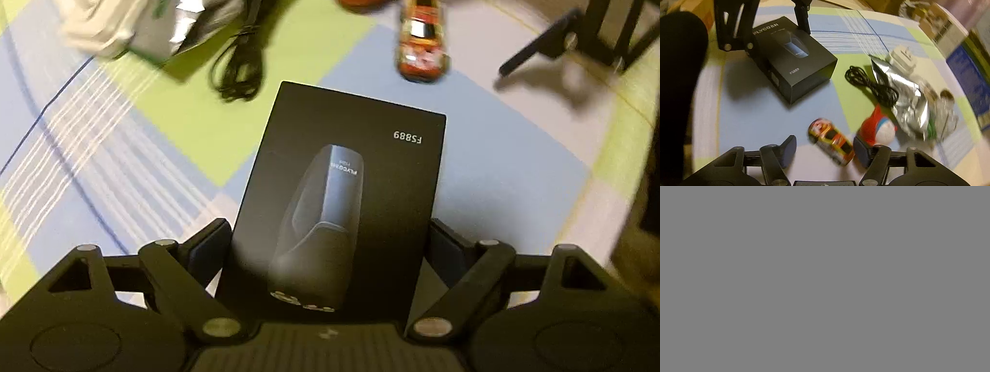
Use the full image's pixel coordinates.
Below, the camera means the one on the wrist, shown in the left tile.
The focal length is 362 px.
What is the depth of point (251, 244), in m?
0.13
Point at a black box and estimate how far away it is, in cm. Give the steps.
Location: (343, 203)
Edge pixels: (244, 194), (426, 235)
Size in pixels = sqrt((426 - 244)**2 + (235 - 194)**2) = 187 px
Actual size ~ 7.5 cm
Depth = focal length * actual size / size in pixels = 362 * 7.5 / 187 = 14.5 cm
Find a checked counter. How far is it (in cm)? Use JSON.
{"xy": [145, 140], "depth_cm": 21.6}
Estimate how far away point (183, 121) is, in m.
0.22
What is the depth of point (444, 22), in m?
0.23
